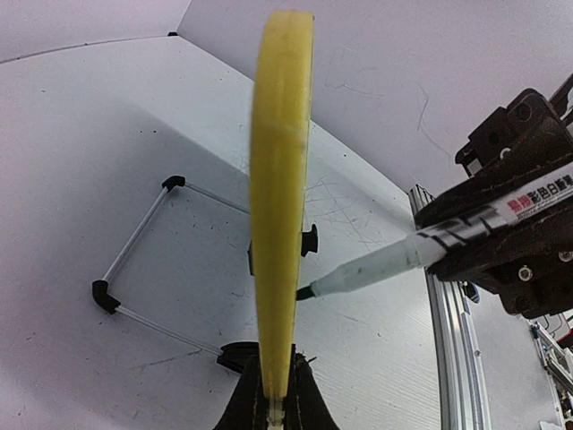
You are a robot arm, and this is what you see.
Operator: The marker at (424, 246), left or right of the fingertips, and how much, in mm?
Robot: Right 39 mm.
